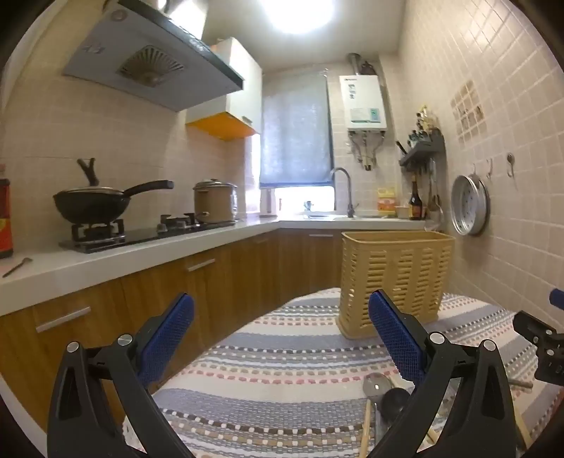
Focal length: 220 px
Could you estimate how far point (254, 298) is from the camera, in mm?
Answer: 1058 mm
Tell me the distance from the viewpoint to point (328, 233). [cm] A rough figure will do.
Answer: 128 cm
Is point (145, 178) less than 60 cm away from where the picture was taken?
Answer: nope
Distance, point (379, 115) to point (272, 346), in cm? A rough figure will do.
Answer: 181 cm
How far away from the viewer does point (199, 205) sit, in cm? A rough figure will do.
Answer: 120 cm
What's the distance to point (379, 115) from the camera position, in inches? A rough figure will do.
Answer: 57 in
